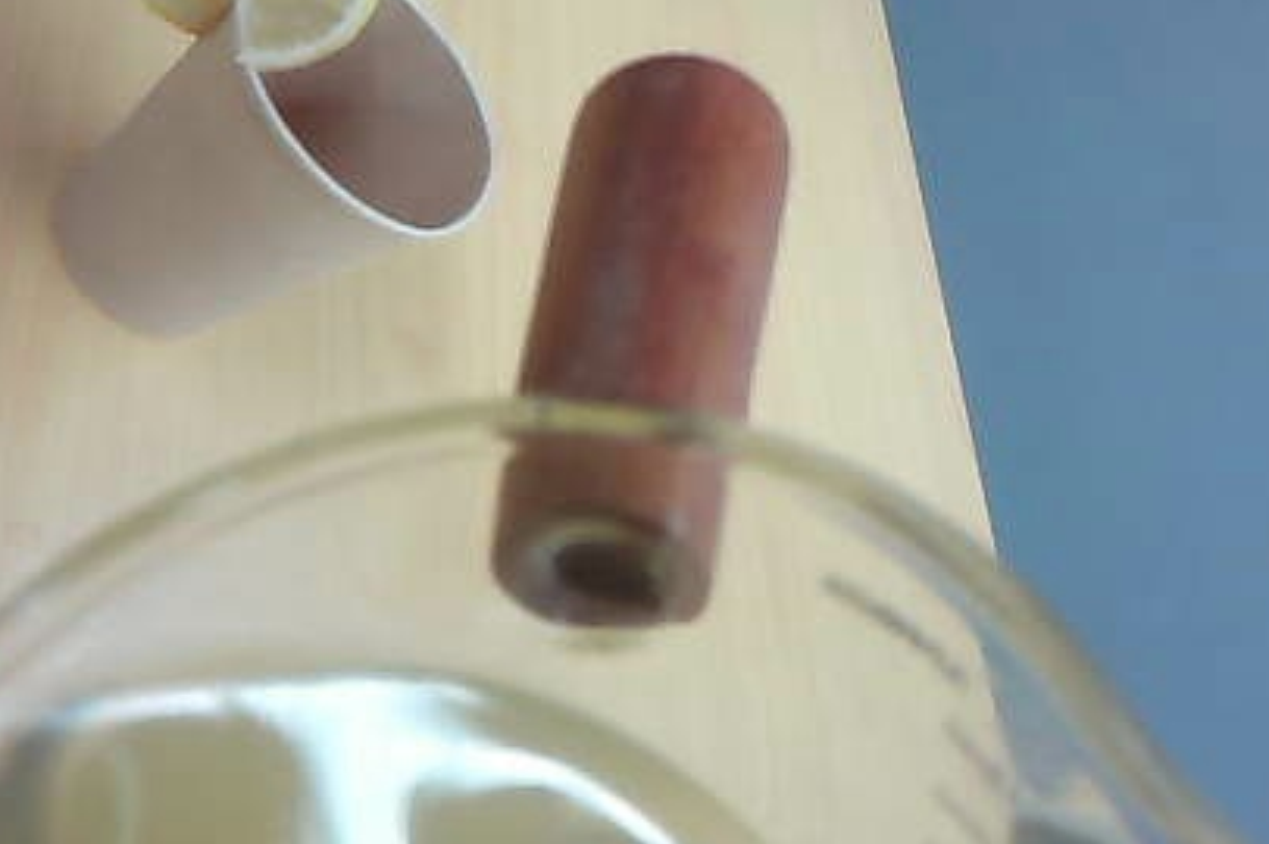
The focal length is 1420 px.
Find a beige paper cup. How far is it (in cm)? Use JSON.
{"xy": [248, 185], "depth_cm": 32.0}
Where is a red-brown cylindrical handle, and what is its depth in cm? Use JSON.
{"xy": [648, 248], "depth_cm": 9.8}
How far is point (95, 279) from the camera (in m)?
0.359
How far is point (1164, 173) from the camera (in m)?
2.010
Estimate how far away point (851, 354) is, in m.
0.691
